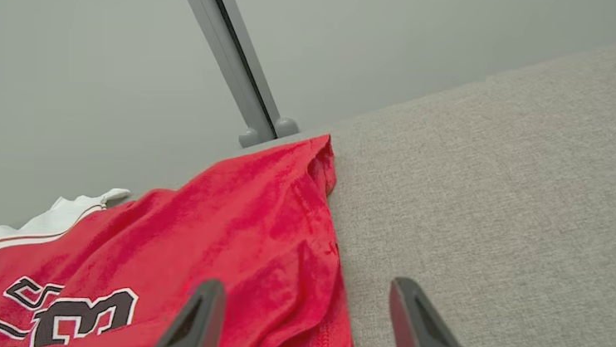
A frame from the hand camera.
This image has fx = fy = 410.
- the surface at (104, 149) depth value: 800 mm
- more distant of the surface at (70, 256) / the surface at (452, 71): the surface at (452, 71)
- farther one between the surface at (565, 29) and the surface at (427, 199): the surface at (565, 29)
- camera-to-surface at (239, 205) distance: 292 mm
